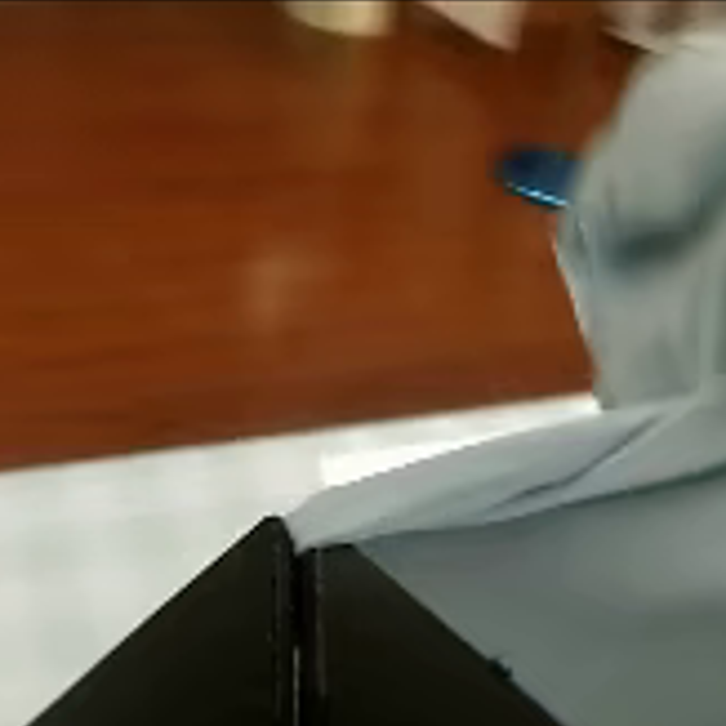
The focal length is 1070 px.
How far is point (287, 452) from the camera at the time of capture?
864 millimetres

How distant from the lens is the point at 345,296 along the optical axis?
973 millimetres

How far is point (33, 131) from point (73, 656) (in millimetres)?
568

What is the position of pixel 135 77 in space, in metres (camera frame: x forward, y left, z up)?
(1.142, 0.243, 0.305)

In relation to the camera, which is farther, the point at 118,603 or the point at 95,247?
the point at 95,247

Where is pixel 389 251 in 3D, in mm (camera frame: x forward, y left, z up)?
(1019, -25, 105)

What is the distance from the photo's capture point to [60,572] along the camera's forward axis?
76.3 centimetres

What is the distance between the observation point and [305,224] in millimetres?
1026

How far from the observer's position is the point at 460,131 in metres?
1.17

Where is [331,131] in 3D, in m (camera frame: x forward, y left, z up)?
(1.134, 0.033, 0.244)

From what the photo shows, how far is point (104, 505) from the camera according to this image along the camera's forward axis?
79.8 cm

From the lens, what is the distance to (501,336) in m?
0.97

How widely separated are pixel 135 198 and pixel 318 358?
9.97 inches

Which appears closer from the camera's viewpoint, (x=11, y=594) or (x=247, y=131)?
(x=11, y=594)

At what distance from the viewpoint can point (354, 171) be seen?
1093 millimetres

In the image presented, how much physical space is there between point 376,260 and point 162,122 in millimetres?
281

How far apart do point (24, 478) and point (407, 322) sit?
36.2 centimetres

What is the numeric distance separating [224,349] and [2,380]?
185mm

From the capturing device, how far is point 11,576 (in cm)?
73.9

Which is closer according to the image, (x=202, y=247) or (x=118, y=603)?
(x=118, y=603)

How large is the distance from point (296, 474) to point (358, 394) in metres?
0.10
